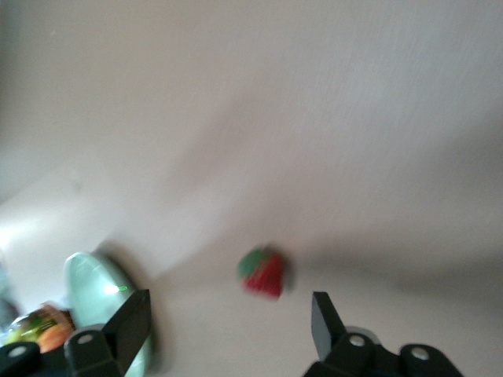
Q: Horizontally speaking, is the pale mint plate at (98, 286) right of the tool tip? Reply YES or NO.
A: NO.
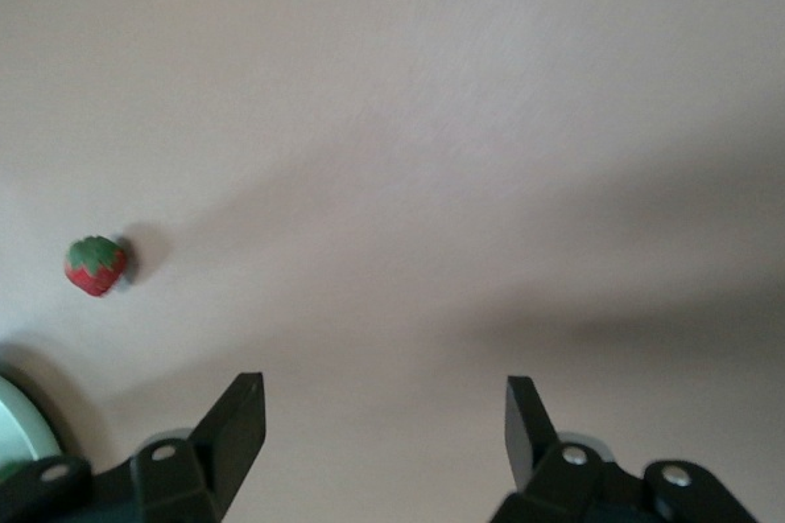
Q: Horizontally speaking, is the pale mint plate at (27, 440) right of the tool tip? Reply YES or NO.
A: NO.
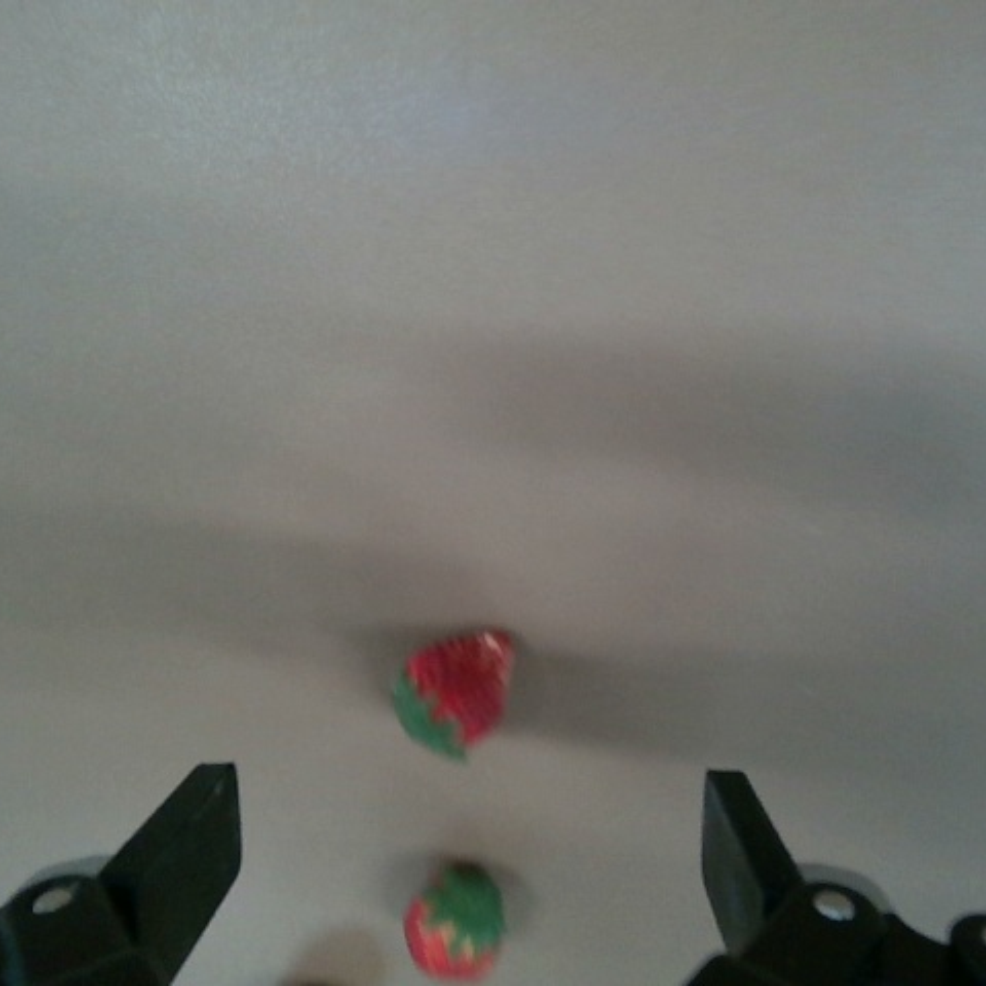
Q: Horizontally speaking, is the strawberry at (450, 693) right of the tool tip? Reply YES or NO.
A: NO.
